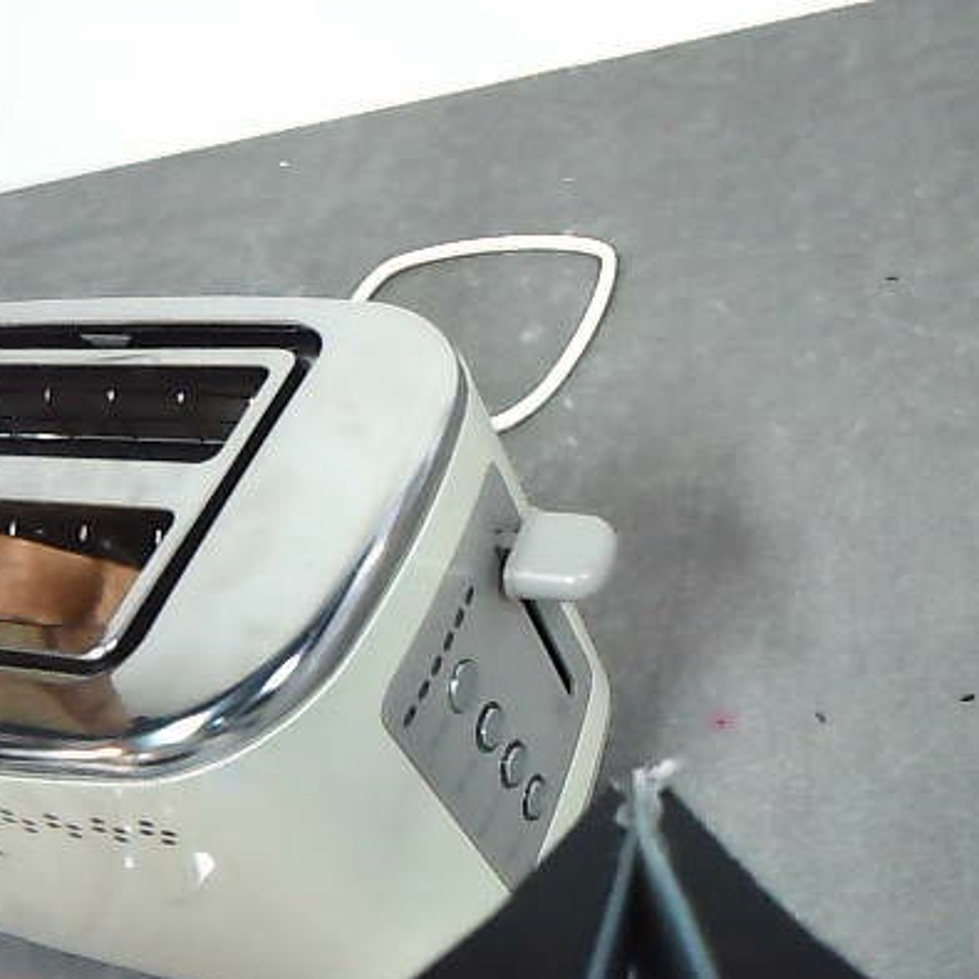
Operator: need to line the fingers up with the grey button seen at 464,680, which way, left or right?
Robot: left
Operator: Which way to the toaster from the tool tip, left or right?
Robot: left
Operator: The toaster: how far in front of the fingers, along the direction the hand points, in metres? Leave out the unit.
Robot: 0.101
